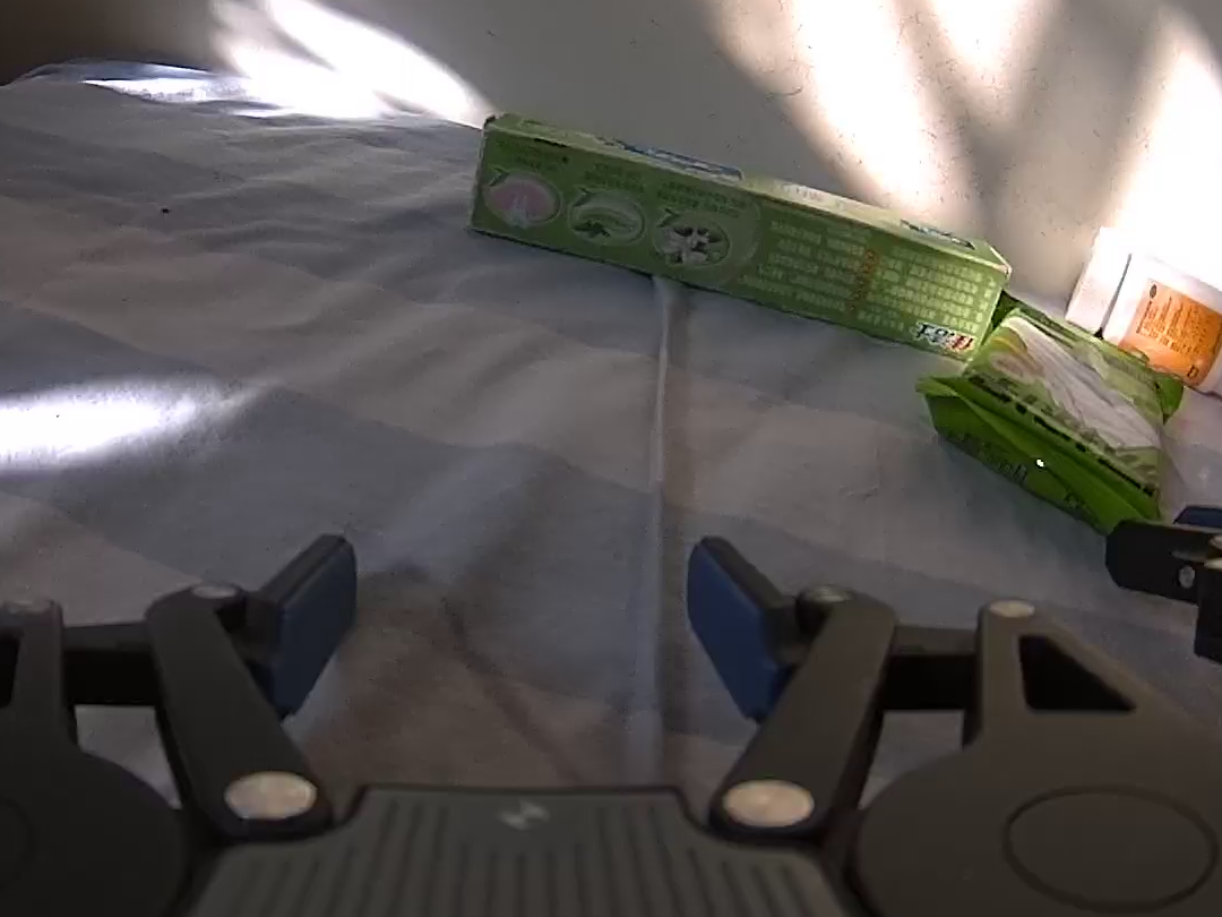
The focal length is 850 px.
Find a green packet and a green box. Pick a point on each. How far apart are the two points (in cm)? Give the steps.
Green packet: at (1057, 409), depth ≈ 21.5 cm
Green box: at (705, 224), depth ≈ 28.6 cm
Gap in the image plane ≈ 11.4 cm
Depth gap = 28.6 - 21.5 = 7.1 cm
Distance = √(gap in the image plane² + depth gap²) = √(11.4² + 7.1²) = 13.4 cm
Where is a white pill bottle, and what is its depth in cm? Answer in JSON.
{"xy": [1195, 332], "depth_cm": 29.9}
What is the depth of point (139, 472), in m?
0.176
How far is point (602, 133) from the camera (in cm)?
39.9
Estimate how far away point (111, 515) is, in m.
0.164
